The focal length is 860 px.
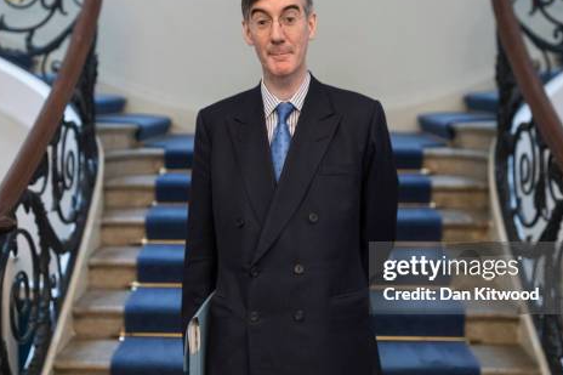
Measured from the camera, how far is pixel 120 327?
4025mm

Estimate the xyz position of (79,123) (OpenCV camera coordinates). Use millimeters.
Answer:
(-1087, -346, 4679)

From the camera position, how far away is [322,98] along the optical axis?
77.1 inches

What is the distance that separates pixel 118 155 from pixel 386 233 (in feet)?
10.2

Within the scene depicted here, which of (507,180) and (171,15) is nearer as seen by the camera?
(507,180)

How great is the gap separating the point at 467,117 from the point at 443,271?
204cm

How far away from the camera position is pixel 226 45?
6161 millimetres

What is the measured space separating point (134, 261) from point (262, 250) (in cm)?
255

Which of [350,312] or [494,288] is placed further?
[494,288]

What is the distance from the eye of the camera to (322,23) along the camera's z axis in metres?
6.09

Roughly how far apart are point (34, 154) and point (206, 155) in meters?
1.75

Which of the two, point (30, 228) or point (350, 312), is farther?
point (30, 228)

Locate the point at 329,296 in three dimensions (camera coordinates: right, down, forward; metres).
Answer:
(0.11, 0.24, 1.90)

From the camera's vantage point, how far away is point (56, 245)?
393 cm

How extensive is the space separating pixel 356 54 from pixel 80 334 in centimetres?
302

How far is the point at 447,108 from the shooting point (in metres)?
6.09

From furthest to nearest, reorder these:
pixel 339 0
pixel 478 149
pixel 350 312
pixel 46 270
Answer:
pixel 339 0 → pixel 478 149 → pixel 46 270 → pixel 350 312

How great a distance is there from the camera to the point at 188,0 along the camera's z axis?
20.2 feet

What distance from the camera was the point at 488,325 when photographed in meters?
3.98

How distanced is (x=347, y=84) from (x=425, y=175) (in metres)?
1.48

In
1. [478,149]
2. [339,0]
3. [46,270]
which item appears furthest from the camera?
[339,0]

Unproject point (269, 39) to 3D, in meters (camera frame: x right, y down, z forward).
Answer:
(-0.02, -0.31, 1.83)

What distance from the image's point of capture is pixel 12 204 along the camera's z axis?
127 inches
